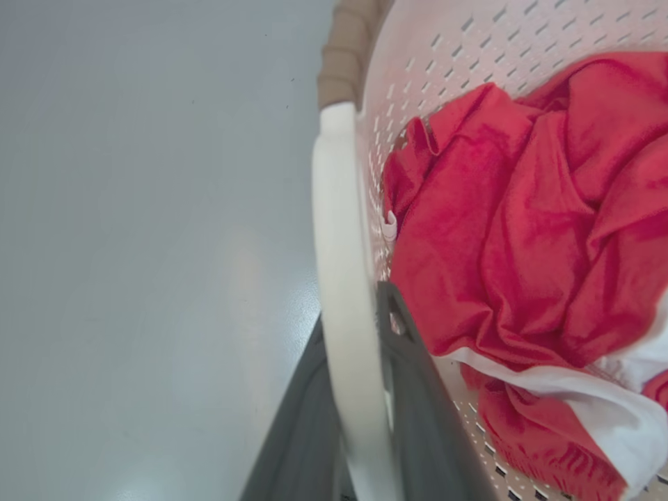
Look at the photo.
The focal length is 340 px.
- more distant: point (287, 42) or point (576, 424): point (287, 42)
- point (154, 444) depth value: 25 cm
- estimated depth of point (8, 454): 26 cm
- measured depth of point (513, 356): 15 cm
